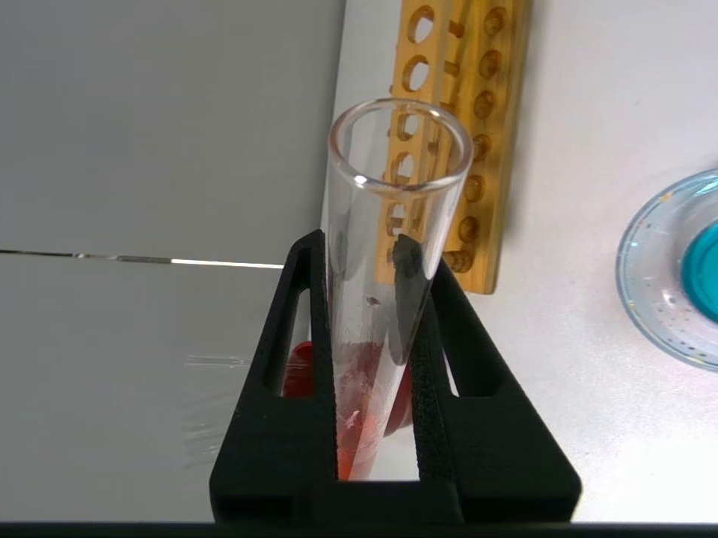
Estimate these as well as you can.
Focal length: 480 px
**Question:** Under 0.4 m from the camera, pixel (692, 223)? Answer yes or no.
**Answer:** Yes.

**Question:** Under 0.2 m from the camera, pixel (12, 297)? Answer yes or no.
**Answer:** No.

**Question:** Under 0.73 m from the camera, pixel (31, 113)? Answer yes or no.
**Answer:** Yes.

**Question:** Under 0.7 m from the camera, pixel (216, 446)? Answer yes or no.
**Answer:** Yes.

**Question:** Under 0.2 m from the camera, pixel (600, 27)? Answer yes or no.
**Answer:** No.

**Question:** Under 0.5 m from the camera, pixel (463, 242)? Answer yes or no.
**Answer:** Yes.

